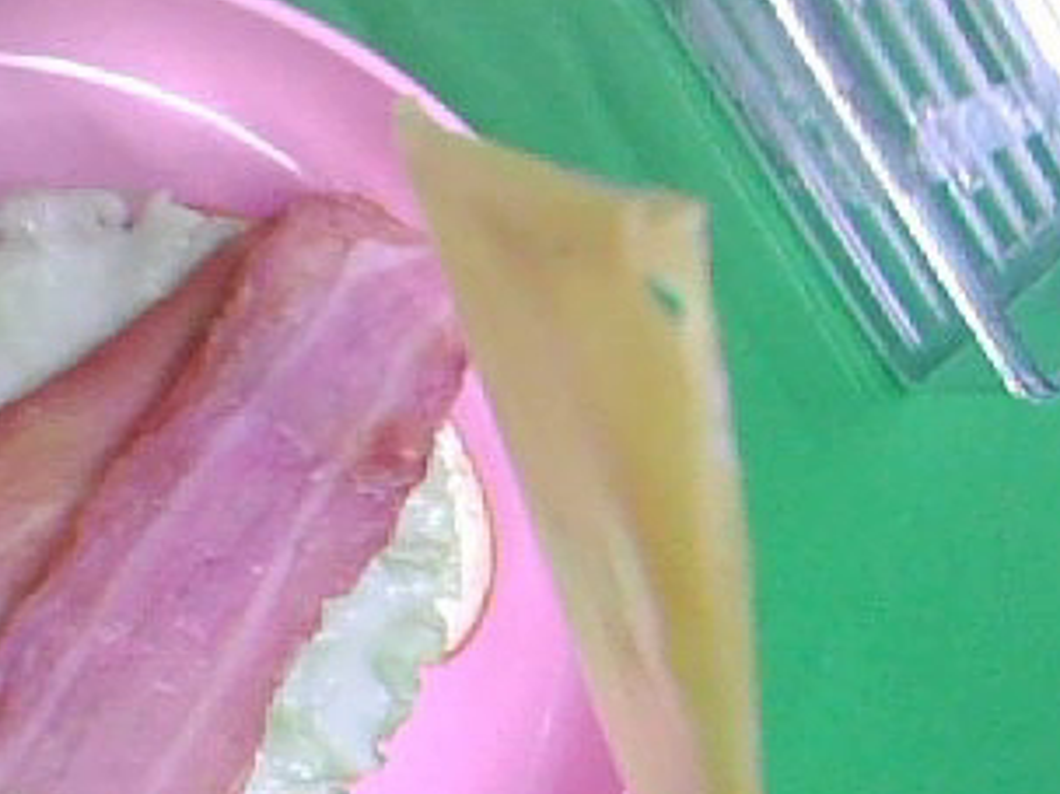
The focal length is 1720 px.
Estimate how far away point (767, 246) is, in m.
0.38
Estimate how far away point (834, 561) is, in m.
0.39
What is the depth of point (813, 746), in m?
0.38
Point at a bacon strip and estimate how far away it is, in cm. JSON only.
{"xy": [64, 781], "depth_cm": 26.7}
